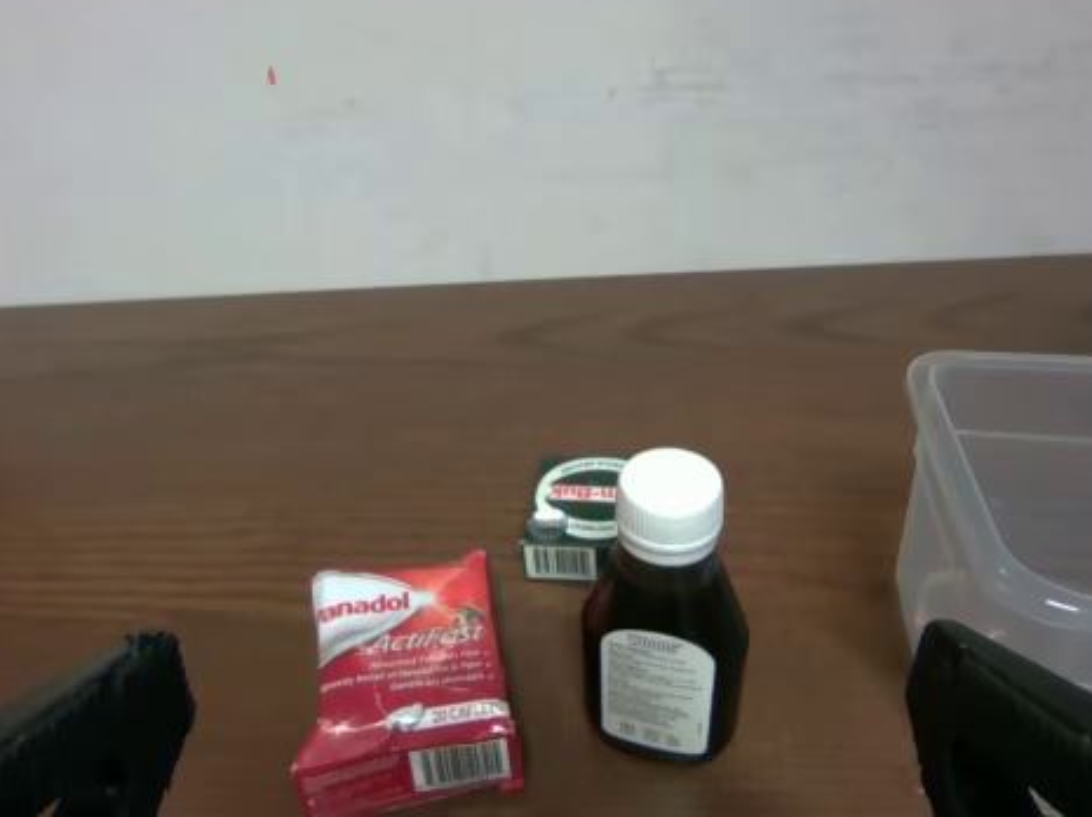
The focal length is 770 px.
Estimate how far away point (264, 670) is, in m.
0.303
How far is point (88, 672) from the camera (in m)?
0.078
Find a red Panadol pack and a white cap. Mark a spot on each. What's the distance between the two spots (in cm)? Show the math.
Red Panadol pack: pixel (412, 743), depth ≈ 23.7 cm
White cap: pixel (668, 480), depth ≈ 21.4 cm
Offset in the image plane ≈ 11.3 cm
Depth offset = 23.7 - 21.4 = 2.3 cm
Total distance = √(offset in the image plane² + depth offset²) = √(11.3² + 2.3²) = 11.5 cm
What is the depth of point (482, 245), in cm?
60.6
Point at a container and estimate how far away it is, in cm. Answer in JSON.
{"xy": [1090, 545], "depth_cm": 32.4}
